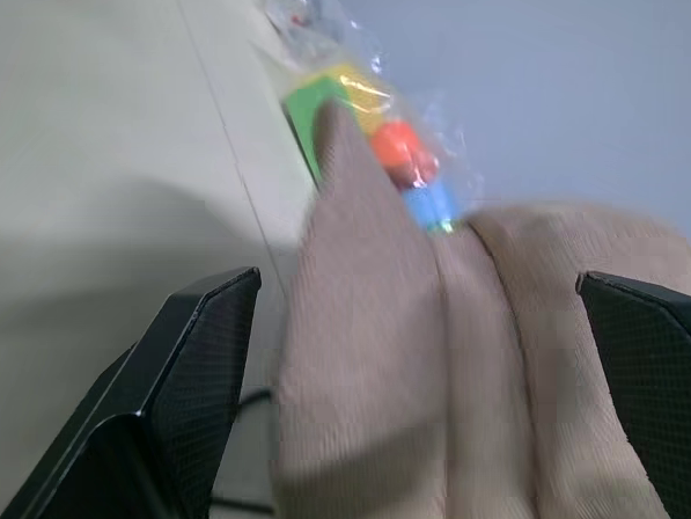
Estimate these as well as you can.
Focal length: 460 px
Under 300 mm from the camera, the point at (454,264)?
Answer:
yes
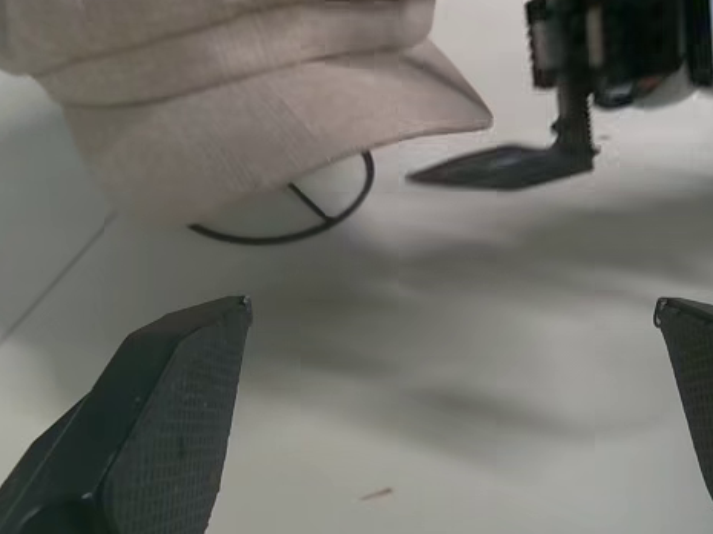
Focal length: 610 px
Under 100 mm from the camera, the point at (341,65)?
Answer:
no
